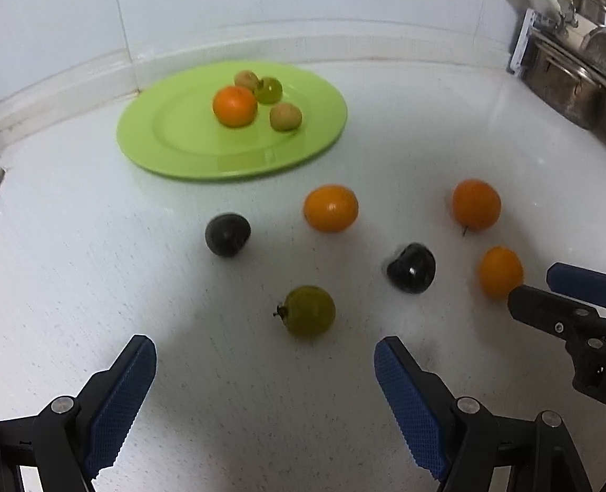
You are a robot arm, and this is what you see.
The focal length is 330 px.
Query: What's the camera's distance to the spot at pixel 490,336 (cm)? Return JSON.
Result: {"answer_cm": 18.1}
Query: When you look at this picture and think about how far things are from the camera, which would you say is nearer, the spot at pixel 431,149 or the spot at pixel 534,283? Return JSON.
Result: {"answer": "spot at pixel 534,283"}
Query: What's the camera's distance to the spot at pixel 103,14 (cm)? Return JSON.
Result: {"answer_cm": 24.8}
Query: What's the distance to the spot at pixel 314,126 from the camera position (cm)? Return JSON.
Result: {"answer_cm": 27.6}
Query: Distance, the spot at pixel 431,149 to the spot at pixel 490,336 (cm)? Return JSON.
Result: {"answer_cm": 19.2}
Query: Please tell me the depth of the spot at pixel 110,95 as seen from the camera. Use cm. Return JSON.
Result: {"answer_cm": 32.1}
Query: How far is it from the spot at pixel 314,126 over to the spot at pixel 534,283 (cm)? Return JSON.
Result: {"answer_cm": 23.0}
